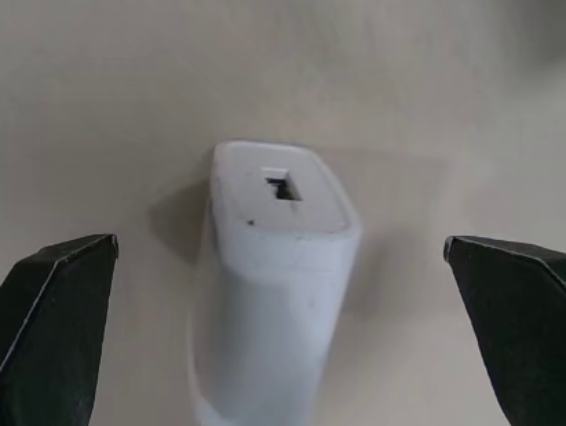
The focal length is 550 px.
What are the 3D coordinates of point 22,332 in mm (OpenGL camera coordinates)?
(-31, -14, -63)

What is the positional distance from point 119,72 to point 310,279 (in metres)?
0.053

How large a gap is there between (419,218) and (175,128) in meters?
0.061

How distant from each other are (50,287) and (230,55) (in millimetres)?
56

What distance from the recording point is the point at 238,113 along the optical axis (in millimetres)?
109

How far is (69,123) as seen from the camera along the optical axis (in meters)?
0.102

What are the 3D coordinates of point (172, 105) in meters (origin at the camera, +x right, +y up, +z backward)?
(-0.022, 0.021, -0.105)

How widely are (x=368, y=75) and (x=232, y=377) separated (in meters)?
0.064

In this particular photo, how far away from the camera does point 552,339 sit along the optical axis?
0.255 ft

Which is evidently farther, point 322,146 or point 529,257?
point 322,146

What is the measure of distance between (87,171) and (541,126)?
0.328 feet

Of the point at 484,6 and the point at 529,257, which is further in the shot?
the point at 484,6

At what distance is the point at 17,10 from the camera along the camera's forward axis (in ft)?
0.297

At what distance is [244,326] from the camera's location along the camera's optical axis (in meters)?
0.085

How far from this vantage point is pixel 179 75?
10.3 centimetres

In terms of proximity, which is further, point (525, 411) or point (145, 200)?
point (145, 200)

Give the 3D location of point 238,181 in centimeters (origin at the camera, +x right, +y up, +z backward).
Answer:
(-0.8, 0.5, -9.2)

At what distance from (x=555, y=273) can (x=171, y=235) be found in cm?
7.4

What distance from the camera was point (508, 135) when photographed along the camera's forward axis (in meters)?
0.125

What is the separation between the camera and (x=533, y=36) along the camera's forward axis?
0.114 metres

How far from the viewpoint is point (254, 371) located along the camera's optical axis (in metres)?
0.089
